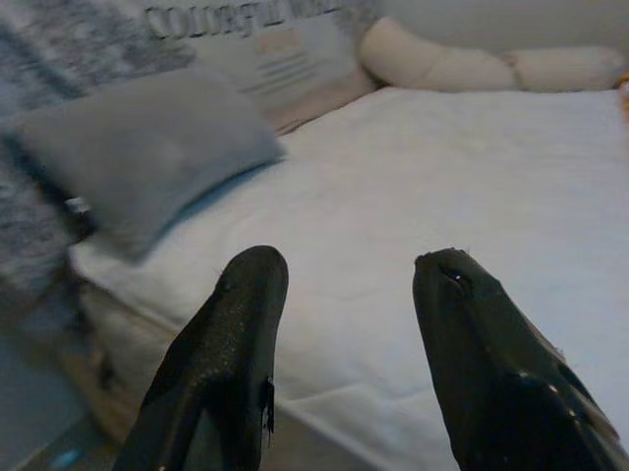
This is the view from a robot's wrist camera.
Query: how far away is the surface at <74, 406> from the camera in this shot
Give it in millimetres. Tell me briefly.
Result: The estimated depth of the surface at <74, 406> from the camera is 866 mm.
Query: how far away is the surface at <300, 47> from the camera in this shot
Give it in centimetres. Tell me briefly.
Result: The surface at <300, 47> lies at roughly 105.4 cm from the camera.
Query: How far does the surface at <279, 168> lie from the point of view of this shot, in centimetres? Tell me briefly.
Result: Looking through the camera, the surface at <279, 168> is about 79.4 cm away.
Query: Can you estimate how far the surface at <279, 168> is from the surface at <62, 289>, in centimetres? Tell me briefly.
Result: The surface at <62, 289> and the surface at <279, 168> are 42.5 cm apart.
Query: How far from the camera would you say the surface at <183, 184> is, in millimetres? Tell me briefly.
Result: The distance from the camera to the surface at <183, 184> is 613 mm.
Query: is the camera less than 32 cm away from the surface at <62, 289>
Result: no
